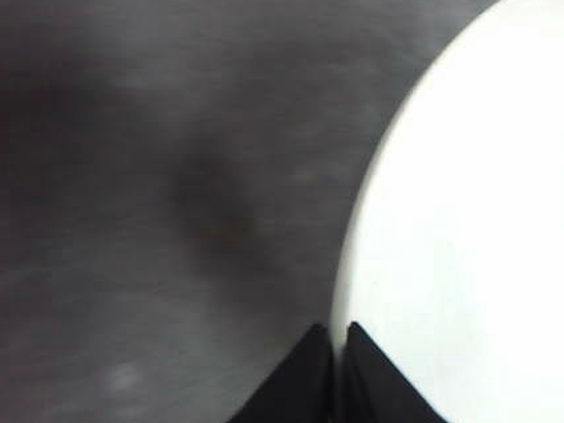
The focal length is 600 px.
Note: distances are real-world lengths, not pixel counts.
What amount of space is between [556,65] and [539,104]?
11mm

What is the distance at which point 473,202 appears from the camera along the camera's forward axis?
0.141 metres

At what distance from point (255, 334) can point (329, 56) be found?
163 mm

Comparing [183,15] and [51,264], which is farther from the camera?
[183,15]

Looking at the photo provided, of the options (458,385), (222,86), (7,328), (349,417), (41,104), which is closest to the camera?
(349,417)

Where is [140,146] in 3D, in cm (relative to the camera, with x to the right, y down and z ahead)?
(-6.6, -3.1, 29.1)

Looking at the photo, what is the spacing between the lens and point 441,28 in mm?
377

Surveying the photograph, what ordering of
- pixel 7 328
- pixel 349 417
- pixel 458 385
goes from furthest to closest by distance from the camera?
1. pixel 7 328
2. pixel 458 385
3. pixel 349 417

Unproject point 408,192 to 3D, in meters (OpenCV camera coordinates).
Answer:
(0.028, -0.004, 0.131)

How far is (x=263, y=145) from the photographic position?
313 mm

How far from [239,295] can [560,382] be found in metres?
0.162

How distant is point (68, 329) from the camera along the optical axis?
0.258 meters

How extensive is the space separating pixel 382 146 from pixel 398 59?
0.833 ft

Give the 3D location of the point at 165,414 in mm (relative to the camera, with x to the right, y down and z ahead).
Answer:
(-48, 85, 261)

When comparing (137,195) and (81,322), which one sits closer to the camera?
(81,322)

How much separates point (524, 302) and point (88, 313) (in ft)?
0.600

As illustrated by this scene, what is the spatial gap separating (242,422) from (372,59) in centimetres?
29.8

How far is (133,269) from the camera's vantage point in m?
0.273

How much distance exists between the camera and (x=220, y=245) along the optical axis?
29.0cm

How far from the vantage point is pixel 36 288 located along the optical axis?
259 millimetres

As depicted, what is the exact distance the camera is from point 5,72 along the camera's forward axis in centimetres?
28.0

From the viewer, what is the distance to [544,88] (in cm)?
14.9

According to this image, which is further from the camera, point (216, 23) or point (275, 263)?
point (216, 23)
